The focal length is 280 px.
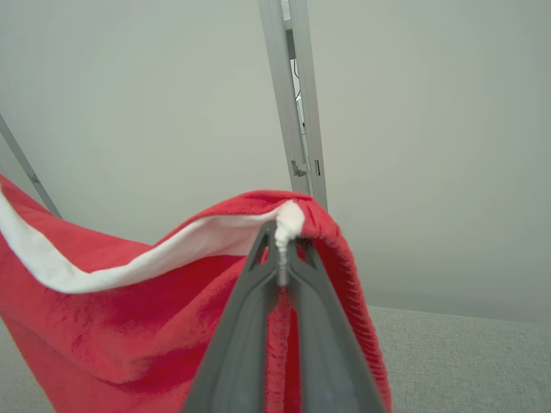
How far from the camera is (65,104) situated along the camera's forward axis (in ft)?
2.481

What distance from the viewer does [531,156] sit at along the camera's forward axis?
1.509 ft

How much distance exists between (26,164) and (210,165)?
768 millimetres

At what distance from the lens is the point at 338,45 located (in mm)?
477

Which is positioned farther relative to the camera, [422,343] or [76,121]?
[76,121]

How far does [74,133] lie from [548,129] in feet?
3.565

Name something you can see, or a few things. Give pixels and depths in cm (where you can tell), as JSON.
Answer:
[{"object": "grey wall post", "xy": [291, 115], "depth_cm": 56.7}, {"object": "cloth", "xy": [124, 320]}]

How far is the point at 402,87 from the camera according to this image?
1.563ft

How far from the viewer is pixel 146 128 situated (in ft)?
2.301

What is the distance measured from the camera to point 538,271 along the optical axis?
1.803 ft

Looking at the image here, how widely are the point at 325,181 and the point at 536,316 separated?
0.543 m

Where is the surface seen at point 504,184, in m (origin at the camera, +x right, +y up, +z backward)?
(0.406, 0.039, -0.495)

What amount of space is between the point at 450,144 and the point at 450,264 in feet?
0.881

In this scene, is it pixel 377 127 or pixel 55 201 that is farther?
pixel 55 201

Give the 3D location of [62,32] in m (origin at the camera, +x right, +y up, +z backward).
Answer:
(-0.508, 0.417, -0.642)

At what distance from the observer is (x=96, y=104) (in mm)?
719

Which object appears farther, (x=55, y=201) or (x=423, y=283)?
(x=55, y=201)

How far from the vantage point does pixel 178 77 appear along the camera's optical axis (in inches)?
23.80
